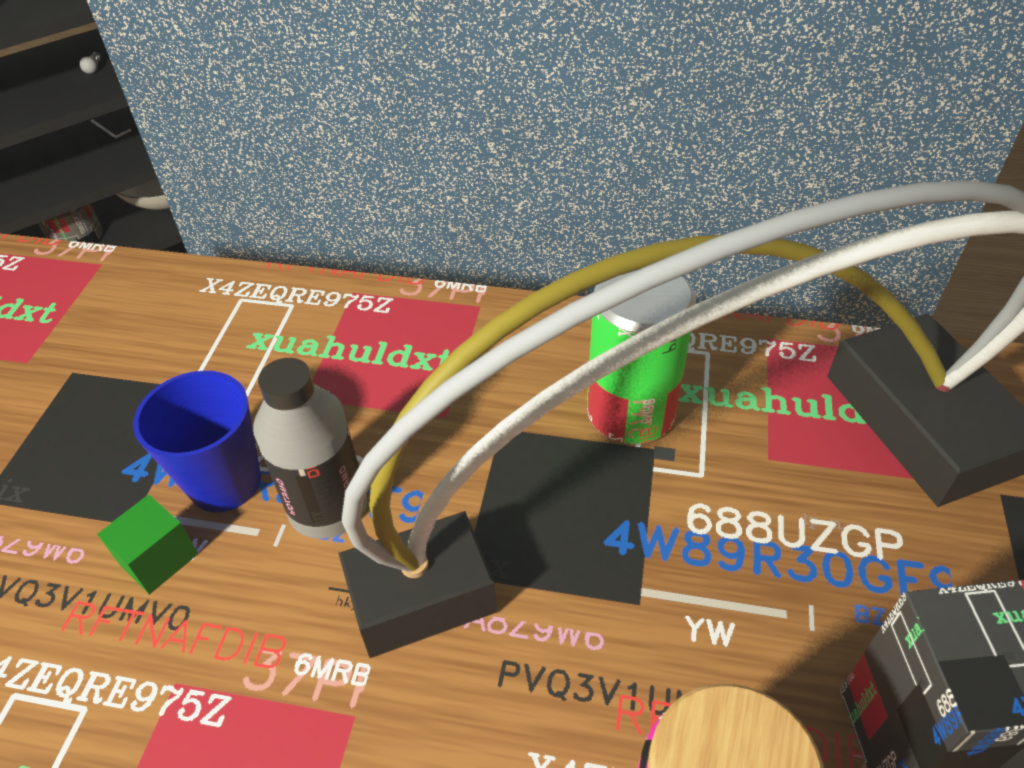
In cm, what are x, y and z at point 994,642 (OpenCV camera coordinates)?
(22.1, 11.8, 39.3)

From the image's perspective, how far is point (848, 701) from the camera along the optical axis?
0.490 meters

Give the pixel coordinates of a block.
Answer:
(148, 543)

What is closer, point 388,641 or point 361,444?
point 388,641

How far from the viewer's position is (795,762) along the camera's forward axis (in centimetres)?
34.8

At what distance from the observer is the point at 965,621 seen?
0.400m

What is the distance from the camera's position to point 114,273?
76.7cm

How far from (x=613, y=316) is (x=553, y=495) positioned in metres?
0.137

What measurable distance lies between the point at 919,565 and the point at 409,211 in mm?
705

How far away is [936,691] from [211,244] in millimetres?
1019

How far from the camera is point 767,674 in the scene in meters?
0.510

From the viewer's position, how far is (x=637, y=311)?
0.542 metres

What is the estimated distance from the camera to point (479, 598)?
51.7 cm

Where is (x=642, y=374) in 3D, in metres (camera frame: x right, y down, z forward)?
(0.086, -0.006, 0.564)

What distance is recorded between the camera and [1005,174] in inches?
80.16

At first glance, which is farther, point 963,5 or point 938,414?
point 963,5

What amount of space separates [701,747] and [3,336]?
2.129 ft

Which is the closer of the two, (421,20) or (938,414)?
(938,414)

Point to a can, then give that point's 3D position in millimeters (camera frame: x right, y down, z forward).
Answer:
(649, 379), at (91, -3, 568)
